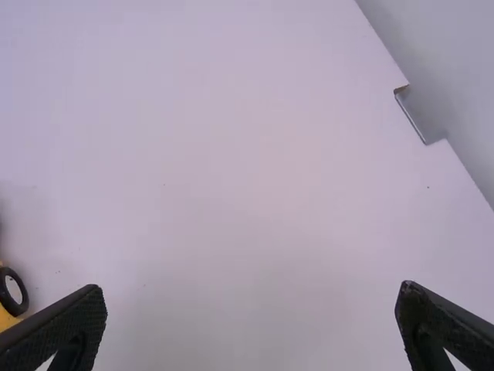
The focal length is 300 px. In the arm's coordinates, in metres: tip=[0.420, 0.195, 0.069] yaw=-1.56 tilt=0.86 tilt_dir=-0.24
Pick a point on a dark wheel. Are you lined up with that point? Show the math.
Dark wheel: pixel (13, 291)
Going straight down, the gripper lands at: (203, 304)
Offset right in the picture ≈ -0.100 m
Offset up in the picture ≈ 0.005 m
Picture right, in the arm's axes = (cos(yaw), sin(yaw)) = (cos(-1.56), sin(-1.56)) = (0.011, -1.000)
Picture up, in the arm's axes = (-sin(yaw), cos(yaw)) = (1.000, 0.011)
Move = offset right × picture right + offset up × picture up = -0.100 × (0.011, -1.000) + 0.005 × (1.000, 0.011) = (0.004, 0.100) m
Target = tip + move = (0.420, 0.195) + (0.004, 0.100) = (0.424, 0.295) m
Distance to move = √(0.004² + 0.100²) = 0.100 m
Lined up (within 0.02 m)? 0.100 ≥ 0.02, so no
